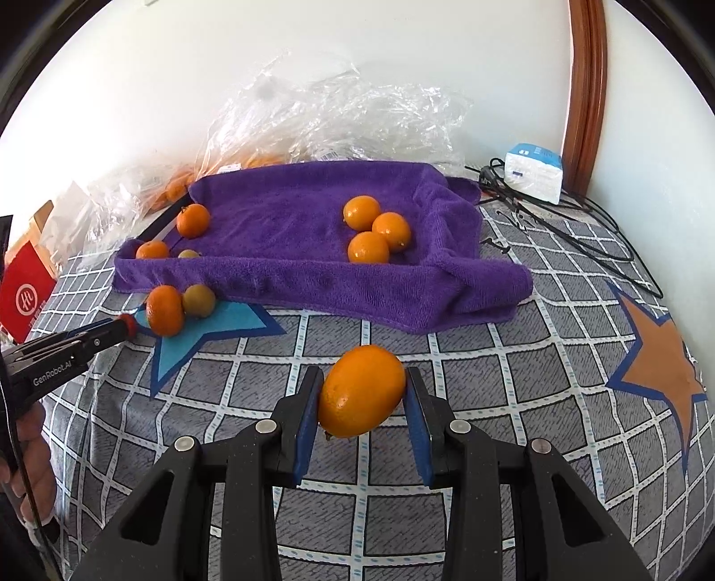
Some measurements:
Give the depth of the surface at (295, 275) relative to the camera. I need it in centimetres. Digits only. 17.6
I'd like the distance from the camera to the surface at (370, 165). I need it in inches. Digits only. 12.0
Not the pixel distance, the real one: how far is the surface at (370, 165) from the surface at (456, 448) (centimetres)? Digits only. 31.6
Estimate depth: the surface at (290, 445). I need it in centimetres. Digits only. 6.9
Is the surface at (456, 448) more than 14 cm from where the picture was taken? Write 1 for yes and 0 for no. 0
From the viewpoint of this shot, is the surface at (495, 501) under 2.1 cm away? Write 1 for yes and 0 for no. 0
